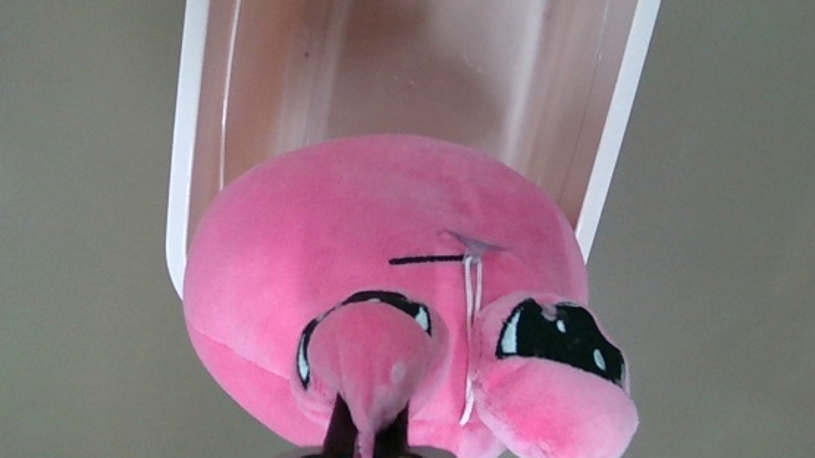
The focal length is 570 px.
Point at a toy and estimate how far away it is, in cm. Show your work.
Pixel: (388, 272)
Opposite edges: (188, 257), (607, 338)
Apparent span = √((607 − 188)² + (338 − 257)²) = 427 px
Real span ≈ 15.1 cm
Distance from the camera = focal length × real span / apparent span = 570 × 15.1 / 427 = 20.2 cm
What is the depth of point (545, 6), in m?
0.410
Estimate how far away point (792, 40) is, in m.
0.419
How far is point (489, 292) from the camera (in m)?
0.186
